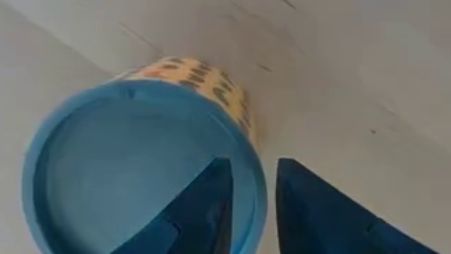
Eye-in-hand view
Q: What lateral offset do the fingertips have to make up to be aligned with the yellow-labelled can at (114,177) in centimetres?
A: left: 3.7
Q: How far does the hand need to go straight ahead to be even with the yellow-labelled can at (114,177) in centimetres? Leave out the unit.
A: 1.6
